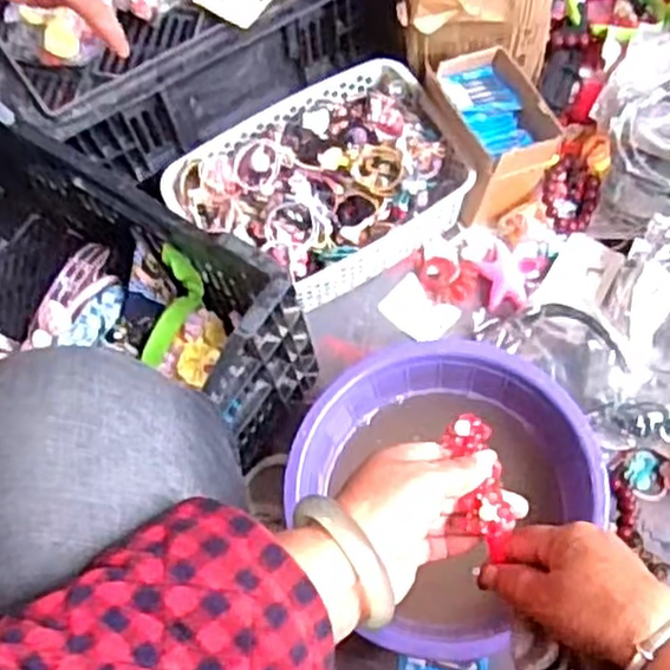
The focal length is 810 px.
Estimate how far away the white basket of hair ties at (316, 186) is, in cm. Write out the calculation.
Edge pixels: (174, 214), (410, 71)
Real span: about 29.6 cm
Span in the image = sqrt((410 - 174)^2 + (214 - 71)^2) = 276 px
Depth = focal length * real span / span in the image = 810 * 29.6 / 276 = 86.9 cm
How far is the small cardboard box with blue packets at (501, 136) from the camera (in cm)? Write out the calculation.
Edge pixels: (452, 58), (498, 222)
Real span: about 18.4 cm
Span in the image = sqrt((498 - 452)^2 + (222 - 58)^2) = 170 px
Depth = focal length * real span / span in the image = 810 * 18.4 / 170 = 87.7 cm
